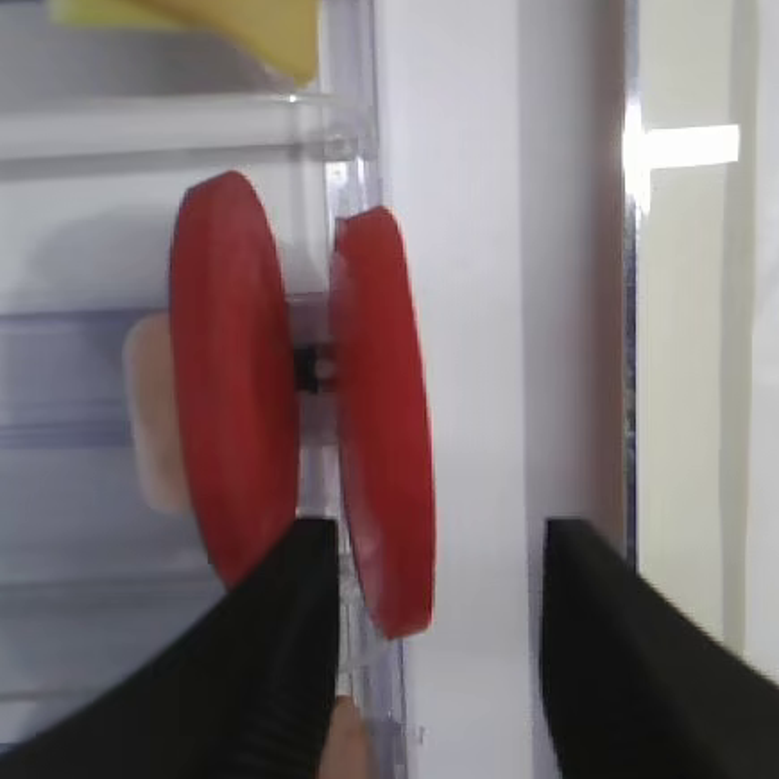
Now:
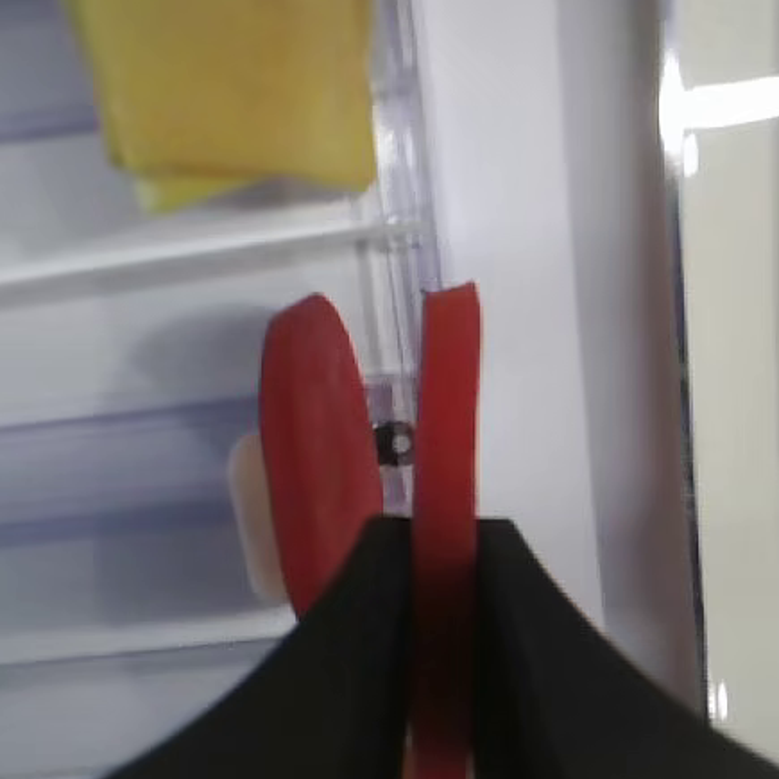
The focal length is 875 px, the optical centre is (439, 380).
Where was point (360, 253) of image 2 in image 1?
[294, 160]
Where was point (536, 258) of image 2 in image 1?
[483, 179]
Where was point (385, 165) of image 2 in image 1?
[327, 65]
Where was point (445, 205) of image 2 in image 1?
[390, 112]
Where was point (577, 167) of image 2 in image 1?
[532, 83]
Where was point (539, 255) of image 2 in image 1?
[487, 175]
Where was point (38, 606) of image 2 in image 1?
out of view
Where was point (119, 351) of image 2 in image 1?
[18, 247]
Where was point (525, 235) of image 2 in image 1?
[473, 152]
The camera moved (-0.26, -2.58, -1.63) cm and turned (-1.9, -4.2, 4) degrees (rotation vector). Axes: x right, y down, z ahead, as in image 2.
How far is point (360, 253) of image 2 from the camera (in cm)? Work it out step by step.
In image 1: (294, 160)
Lens distortion: small
Without the rotation = (294, 160) rotated by (1.9, 4.2, -4) degrees = (342, 140)
Shift in y = 140 − 253 = -113 px
Pixels from centre = 140 − 380 = -240 px
Depth = (focal length × move down − pixels from centre × move ahead) / shift = (875 × (-2.58) − (-240) × (-1.63)) / (-113) = (-2257.5 − 391.2) / (-113) = -2648.7 / (-113) = 23.4 cm
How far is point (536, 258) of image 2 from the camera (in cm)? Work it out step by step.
In image 1: (483, 179)
Lens distortion: small
Without the rotation = (483, 179) rotated by (1.9, 4.2, -4) degrees = (533, 142)
Shift in y = 142 − 258 = -116 px
Pixels from centre = 142 − 380 = -238 px
Depth = (focal length × move down − pixels from centre × move ahead) / shift = (875 × (-2.58) − (-238) × (-1.63)) / (-116) = (-2257.5 − 387.94) / (-116) = -2645.44 / (-116) = 22.8 cm
